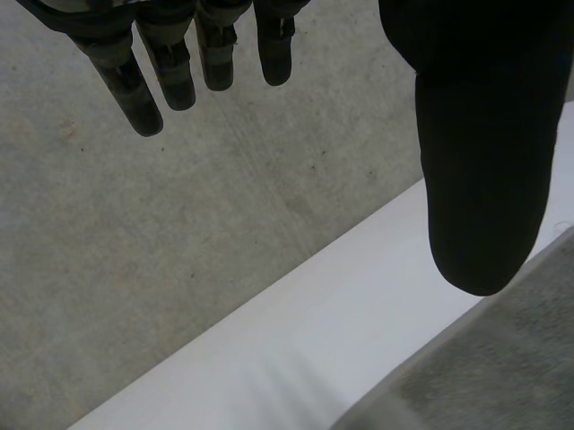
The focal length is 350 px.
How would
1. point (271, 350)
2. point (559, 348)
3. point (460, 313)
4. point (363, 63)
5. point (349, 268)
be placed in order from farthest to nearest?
point (363, 63) → point (349, 268) → point (271, 350) → point (460, 313) → point (559, 348)

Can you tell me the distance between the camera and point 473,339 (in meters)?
0.302

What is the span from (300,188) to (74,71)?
0.430m

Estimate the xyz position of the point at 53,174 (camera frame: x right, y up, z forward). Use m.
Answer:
(-0.370, 0.069, 0.550)

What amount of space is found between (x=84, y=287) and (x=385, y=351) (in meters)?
0.485

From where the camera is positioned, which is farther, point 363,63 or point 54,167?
point 363,63

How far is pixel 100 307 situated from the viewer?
582 millimetres

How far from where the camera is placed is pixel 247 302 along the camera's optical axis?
0.665 meters

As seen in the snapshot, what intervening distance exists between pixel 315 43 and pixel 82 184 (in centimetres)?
50.4

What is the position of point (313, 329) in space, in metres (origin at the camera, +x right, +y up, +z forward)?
(0.033, -0.146, 0.460)

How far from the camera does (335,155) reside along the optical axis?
727 mm

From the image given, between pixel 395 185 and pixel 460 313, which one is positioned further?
pixel 395 185

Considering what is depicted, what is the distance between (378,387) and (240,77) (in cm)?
55.9

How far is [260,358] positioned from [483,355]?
0.910ft

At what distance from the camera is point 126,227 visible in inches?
23.29

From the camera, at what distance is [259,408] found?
37.6 centimetres

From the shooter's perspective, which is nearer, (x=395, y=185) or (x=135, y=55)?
(x=135, y=55)

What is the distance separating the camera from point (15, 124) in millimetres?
530

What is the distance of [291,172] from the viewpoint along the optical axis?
27.31 inches

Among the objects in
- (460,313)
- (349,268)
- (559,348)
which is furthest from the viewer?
(349,268)

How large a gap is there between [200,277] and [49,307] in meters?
0.239

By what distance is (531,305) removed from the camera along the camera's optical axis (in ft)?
0.986

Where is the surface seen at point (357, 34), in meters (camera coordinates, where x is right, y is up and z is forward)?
(0.146, 0.385, 0.733)
